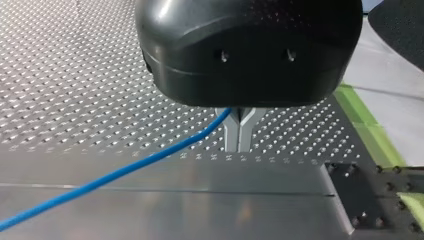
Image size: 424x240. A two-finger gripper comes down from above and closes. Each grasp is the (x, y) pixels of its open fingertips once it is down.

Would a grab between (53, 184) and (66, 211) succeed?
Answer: No

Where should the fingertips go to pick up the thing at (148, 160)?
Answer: [[124, 162], [136, 181]]

